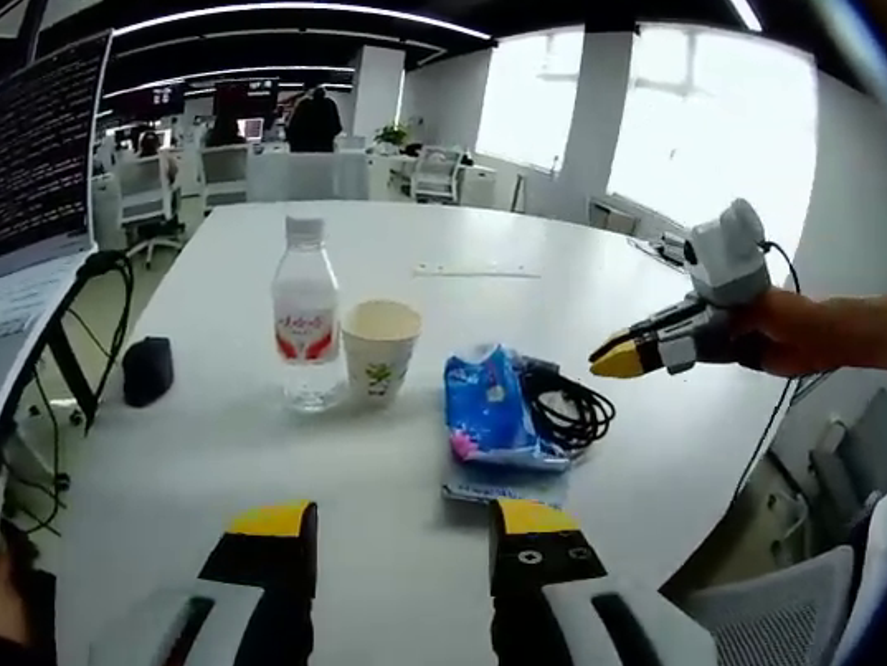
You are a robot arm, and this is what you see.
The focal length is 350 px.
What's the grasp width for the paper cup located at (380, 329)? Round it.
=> 6 cm
